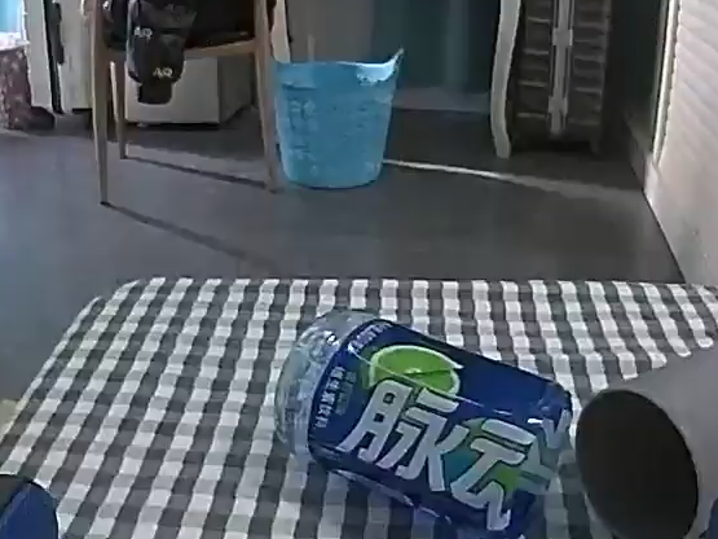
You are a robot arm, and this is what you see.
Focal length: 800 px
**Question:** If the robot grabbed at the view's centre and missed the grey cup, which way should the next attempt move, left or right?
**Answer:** right

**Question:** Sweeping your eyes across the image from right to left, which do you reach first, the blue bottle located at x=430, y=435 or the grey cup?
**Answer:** the grey cup

